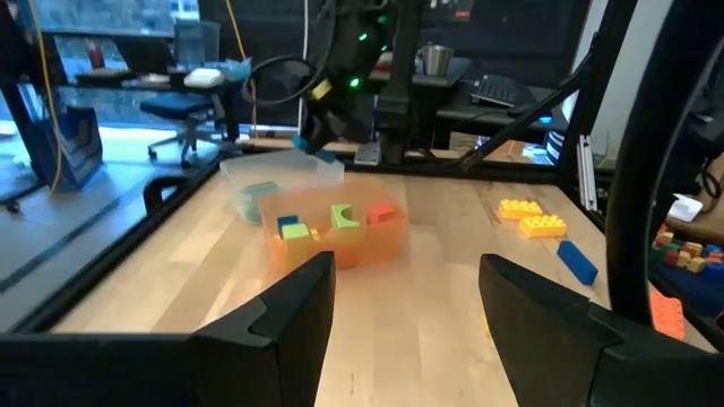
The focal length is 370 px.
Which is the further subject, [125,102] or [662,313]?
[125,102]

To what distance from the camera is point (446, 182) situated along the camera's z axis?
2.484 ft

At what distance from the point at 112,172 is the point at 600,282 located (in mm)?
3390

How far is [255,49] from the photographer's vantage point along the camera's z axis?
315.5 centimetres

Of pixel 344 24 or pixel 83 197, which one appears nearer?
pixel 344 24

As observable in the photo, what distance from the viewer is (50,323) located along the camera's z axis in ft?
1.243

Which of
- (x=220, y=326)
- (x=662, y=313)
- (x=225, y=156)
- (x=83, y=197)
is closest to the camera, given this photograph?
(x=220, y=326)

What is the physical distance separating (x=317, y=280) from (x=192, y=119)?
3.476m

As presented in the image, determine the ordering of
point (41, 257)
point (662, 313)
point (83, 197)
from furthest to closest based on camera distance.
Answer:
point (83, 197)
point (41, 257)
point (662, 313)

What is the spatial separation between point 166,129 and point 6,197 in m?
1.388

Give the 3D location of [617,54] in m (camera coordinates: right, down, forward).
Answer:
(0.447, -0.271, 0.644)

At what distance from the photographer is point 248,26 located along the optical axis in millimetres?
3080

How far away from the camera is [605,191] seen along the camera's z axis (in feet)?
2.592

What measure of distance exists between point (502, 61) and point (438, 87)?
2.655 meters

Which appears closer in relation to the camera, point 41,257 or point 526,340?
point 526,340

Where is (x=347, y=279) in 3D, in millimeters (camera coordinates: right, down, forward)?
(-23, 94, 475)

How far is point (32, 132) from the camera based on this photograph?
2414 mm

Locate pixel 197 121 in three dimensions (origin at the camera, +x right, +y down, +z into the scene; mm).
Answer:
(-1459, -747, 3166)

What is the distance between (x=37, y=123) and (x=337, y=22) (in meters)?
2.917

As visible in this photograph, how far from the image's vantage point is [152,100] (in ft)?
9.982

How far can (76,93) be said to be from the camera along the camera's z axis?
275.2 cm

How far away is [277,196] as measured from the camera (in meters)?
0.537

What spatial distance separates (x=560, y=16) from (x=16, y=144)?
15.908ft
